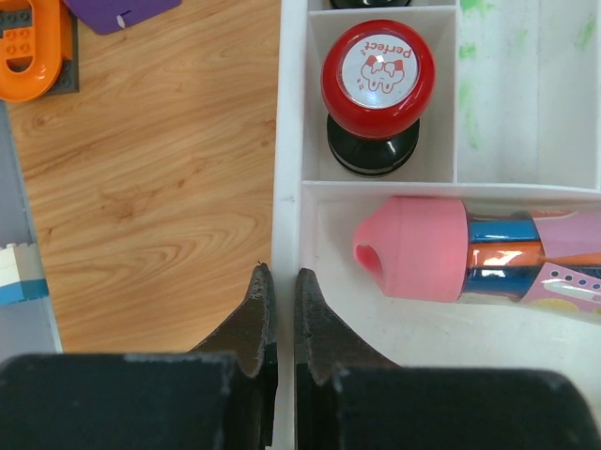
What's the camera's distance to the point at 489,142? Depth: 0.190 m.
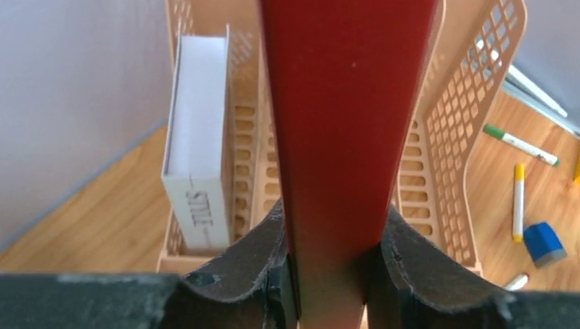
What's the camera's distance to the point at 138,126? Depth: 0.567 m.
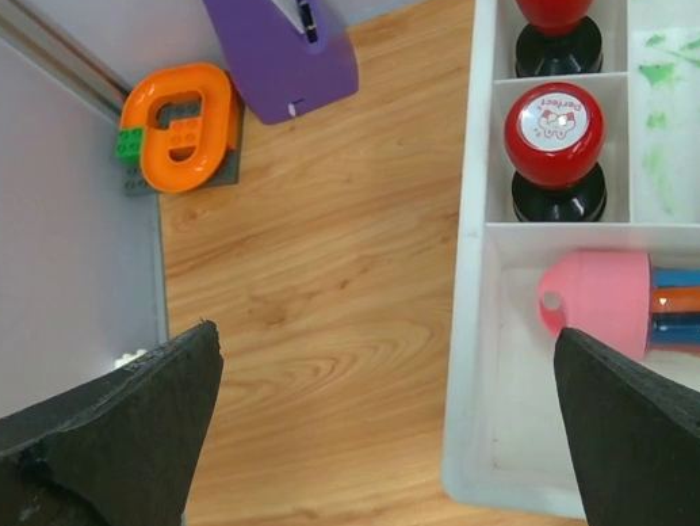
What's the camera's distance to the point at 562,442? Depth: 0.239 m.
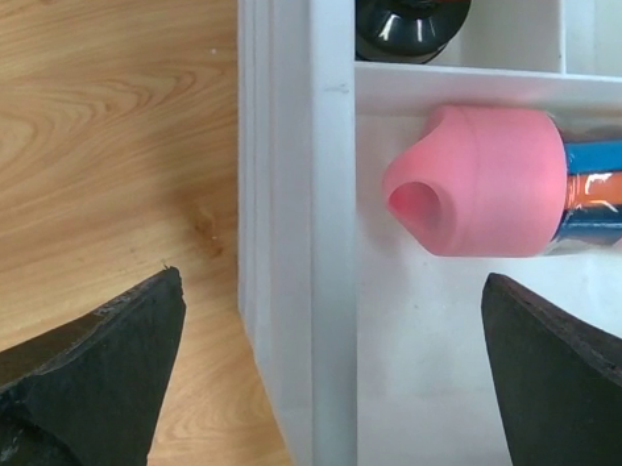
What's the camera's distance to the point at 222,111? Depth: 0.367 m.
